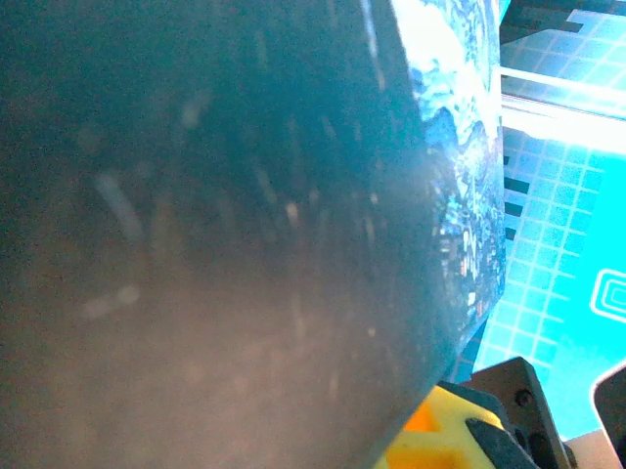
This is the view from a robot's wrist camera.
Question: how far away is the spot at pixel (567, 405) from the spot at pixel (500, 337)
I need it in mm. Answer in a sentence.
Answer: The vector from the spot at pixel (500, 337) to the spot at pixel (567, 405) has a length of 137 millimeters.

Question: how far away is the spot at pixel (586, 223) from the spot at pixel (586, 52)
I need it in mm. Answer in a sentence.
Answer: The vector from the spot at pixel (586, 52) to the spot at pixel (586, 223) has a length of 272 millimeters.

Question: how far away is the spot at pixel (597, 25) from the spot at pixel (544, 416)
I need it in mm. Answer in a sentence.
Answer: The vector from the spot at pixel (544, 416) to the spot at pixel (597, 25) has a length of 543 millimeters.

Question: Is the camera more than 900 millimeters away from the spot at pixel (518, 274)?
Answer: No.

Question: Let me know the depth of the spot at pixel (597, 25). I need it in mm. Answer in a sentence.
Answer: The image puts the spot at pixel (597, 25) at a depth of 474 millimeters.

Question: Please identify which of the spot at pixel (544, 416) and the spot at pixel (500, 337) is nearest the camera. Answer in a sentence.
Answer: Looking at the spot at pixel (544, 416) and the spot at pixel (500, 337), the camera sits closer to the spot at pixel (544, 416).

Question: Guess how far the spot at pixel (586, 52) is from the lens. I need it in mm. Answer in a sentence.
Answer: The distance from the camera to the spot at pixel (586, 52) is 517 millimeters.

